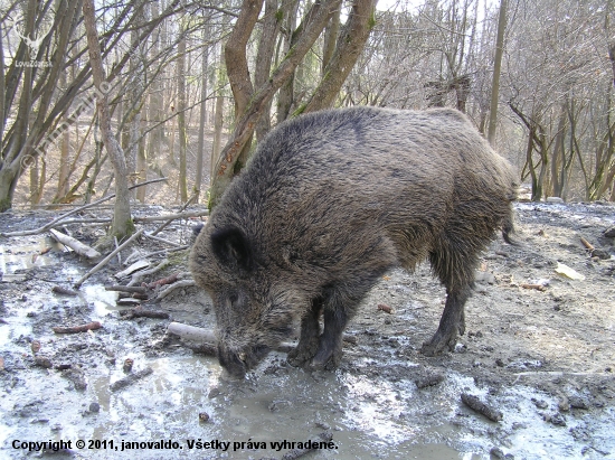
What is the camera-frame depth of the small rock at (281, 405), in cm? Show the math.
Edges: (267, 407), (291, 404)
Physical size across the line of sight: about 15.0 cm
Apparent size = sqrt((291 - 267)^2 + (407 - 404)^2) = 24 px
Focal length: about 510 px
Depth = focal length * physical size / apparent size = 510 * 15.0 / 24 = 318.8 cm
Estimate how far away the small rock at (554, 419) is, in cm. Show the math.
Edges: (543, 415), (566, 422)
Physical size across the line of sight: about 14.1 cm
Apparent size = sqrt((566 - 543)^2 + (422 - 415)^2) = 24 px
Depth = focal length * physical size / apparent size = 510 * 14.1 / 24 = 299.6 cm
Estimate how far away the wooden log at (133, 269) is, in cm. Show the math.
Edges: (114, 276), (149, 261)
Physical size across the line of sight: about 39.3 cm
Apparent size = sqrt((149 - 114)^2 + (276 - 261)^2) = 38 px
Depth = focal length * physical size / apparent size = 510 * 39.3 / 38 = 527.4 cm
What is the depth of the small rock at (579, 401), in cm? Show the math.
Edges: (568, 401), (588, 403)
Physical size across the line of sight: about 12.5 cm
Apparent size = sqrt((588 - 568)^2 + (403 - 401)^2) = 20 px
Depth = focal length * physical size / apparent size = 510 * 12.5 / 20 = 318.8 cm
